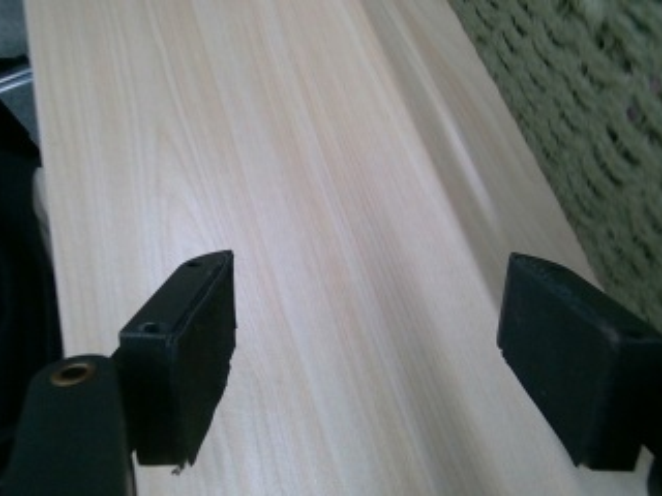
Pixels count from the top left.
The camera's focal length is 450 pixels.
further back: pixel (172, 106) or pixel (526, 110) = Pixel (172, 106).
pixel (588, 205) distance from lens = 0.177 metres.
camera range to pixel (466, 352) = 0.185 metres.
